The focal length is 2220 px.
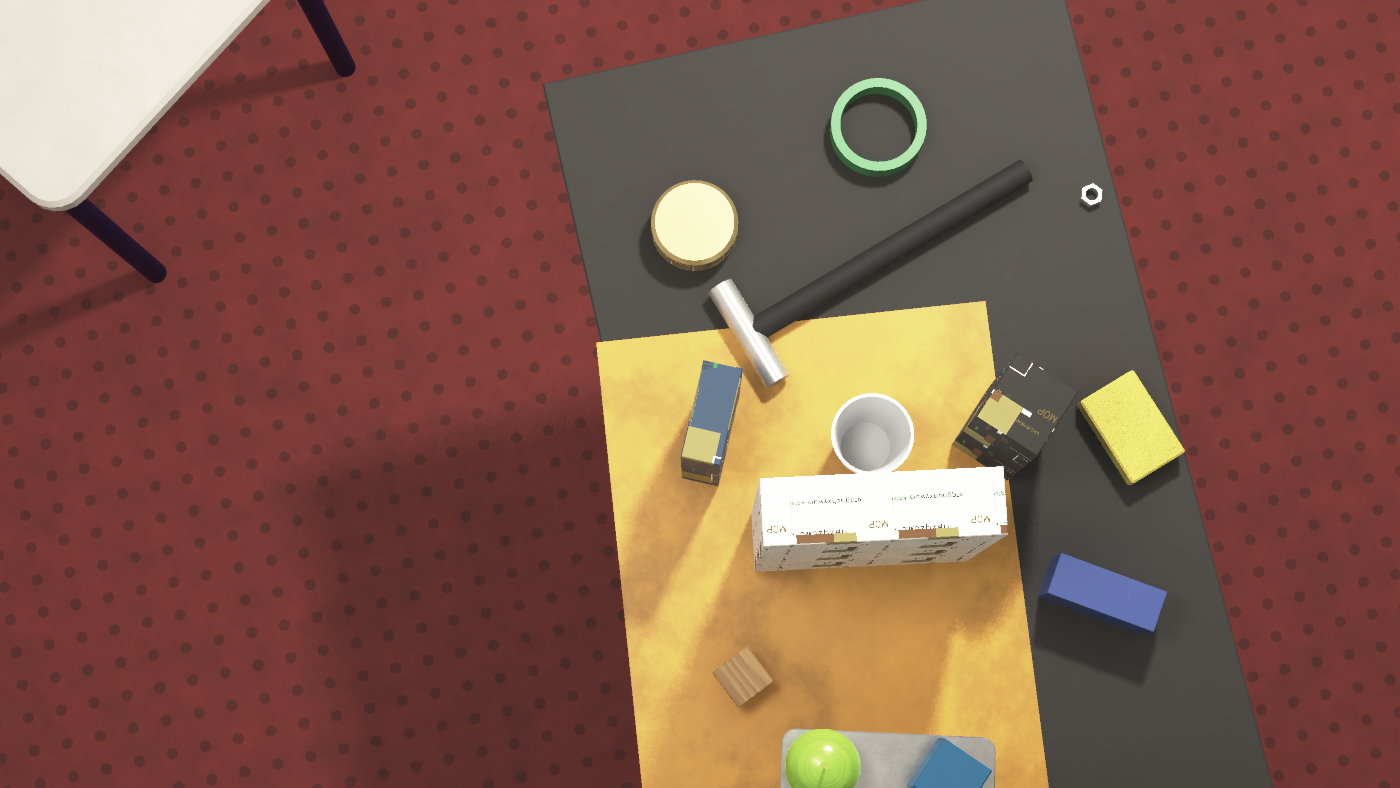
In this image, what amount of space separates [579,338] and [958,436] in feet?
3.214

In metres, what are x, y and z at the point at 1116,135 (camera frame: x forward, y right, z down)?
(3.032, 0.568, -0.353)

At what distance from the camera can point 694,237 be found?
2157 mm

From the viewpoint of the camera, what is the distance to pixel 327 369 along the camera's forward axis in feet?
9.783

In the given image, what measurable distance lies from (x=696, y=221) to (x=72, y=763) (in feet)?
4.203

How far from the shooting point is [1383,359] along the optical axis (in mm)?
2986

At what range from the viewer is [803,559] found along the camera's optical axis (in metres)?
2.016

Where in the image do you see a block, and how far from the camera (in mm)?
(1102, 594), 2083 mm

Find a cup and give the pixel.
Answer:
(872, 434)

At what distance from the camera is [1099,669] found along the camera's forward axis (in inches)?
83.84

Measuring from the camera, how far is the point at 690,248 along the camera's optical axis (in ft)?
7.071

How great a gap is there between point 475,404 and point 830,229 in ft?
2.980

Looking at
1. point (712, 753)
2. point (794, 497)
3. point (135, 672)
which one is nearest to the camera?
point (794, 497)

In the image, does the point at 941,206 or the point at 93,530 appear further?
the point at 93,530

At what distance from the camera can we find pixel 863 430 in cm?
216.0

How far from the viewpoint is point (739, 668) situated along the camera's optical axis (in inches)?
82.21

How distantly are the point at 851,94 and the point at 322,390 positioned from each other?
1.065 m

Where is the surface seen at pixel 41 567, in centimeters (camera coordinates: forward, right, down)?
(294.1, -87.1, 23.0)

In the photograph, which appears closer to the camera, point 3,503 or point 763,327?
point 763,327
